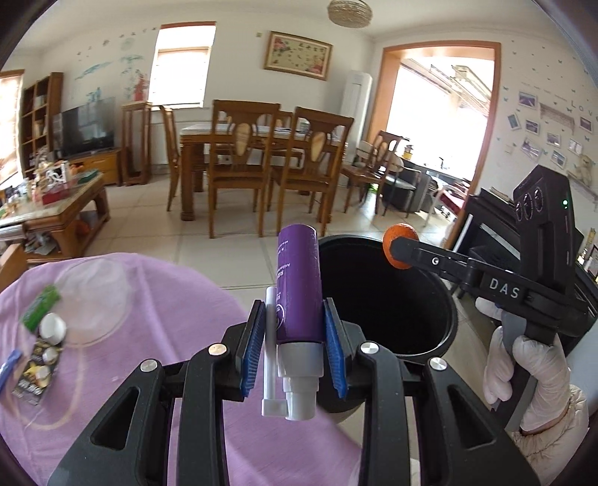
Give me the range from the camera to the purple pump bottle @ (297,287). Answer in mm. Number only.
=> 116
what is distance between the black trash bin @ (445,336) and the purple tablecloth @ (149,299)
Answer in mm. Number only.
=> 415
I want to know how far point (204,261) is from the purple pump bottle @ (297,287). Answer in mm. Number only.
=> 1497
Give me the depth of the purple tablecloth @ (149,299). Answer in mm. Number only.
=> 239
